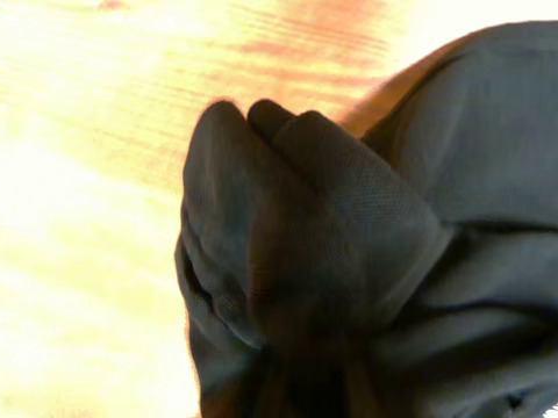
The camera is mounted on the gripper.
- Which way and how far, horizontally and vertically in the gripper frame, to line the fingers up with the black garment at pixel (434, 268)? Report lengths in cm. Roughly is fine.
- 7 cm to the right, 5 cm down
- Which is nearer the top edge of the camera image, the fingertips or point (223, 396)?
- the fingertips
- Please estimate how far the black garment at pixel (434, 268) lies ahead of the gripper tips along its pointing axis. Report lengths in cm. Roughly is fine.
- 11 cm
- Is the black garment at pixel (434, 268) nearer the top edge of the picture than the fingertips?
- yes
